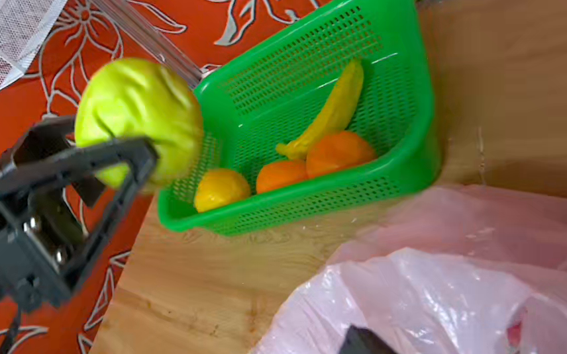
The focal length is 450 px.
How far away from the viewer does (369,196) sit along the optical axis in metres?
0.536

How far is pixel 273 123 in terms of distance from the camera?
727 mm

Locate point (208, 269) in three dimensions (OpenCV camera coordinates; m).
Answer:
(-0.112, 0.124, 0.668)

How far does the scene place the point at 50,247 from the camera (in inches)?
8.00

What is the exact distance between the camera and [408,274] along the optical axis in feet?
0.998

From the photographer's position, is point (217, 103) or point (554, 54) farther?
point (217, 103)

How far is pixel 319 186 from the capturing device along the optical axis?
485 mm

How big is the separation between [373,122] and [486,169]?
0.137 m

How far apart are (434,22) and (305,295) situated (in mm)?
429

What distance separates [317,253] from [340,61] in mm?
253

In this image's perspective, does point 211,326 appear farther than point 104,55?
No

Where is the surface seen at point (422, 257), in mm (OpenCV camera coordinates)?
(70, 39, 298)

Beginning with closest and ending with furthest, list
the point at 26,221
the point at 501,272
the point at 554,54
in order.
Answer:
the point at 26,221 → the point at 501,272 → the point at 554,54

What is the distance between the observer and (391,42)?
63.0cm

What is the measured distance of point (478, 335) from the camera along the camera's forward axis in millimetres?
245

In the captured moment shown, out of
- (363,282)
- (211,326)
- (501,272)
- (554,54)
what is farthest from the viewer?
(211,326)

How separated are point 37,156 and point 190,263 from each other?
1.509ft

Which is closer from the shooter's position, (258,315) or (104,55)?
(258,315)

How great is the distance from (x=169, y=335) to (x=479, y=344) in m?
0.493

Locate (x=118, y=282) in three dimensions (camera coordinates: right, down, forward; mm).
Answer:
(-312, 192, 836)

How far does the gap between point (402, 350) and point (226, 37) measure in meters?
0.674

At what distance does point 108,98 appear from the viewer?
0.739 ft

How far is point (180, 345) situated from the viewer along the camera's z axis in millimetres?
629
